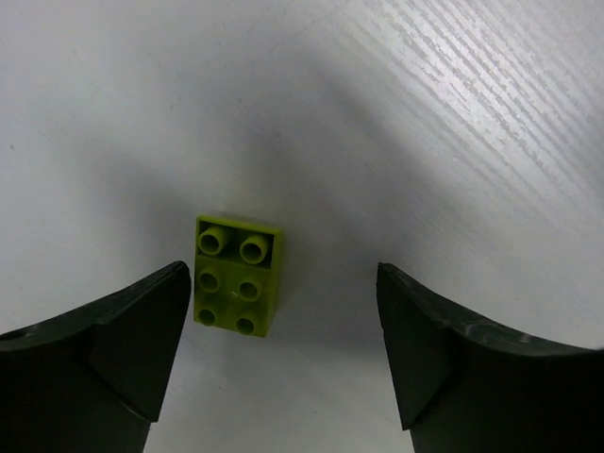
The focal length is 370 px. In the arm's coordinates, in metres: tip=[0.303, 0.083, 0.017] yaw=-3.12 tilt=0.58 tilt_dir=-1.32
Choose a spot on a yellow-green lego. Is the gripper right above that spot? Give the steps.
Yellow-green lego: pixel (238, 276)
Spot straight below the gripper: (281, 271)
Offset right in the image ≈ -0.015 m
Offset up in the image ≈ 0.001 m
Image right, in the arm's axes = (cos(yaw), sin(yaw)) = (cos(-3.12), sin(-3.12)) = (-1.000, -0.022)
Image up, in the arm's axes = (-sin(yaw), cos(yaw)) = (0.022, -1.000)
Move = offset right × image right + offset up × image up = -0.015 × (-1.000, -0.022) + 0.001 × (0.022, -1.000) = (0.015, -0.001) m
Goal = tip + move = (0.303, 0.083) + (0.015, -0.001) = (0.318, 0.082) m
Length of the move = √(0.015² + (-0.001)²) = 0.015 m
Lined up (within 0.02 m)? 0.015 < 0.02, so yes
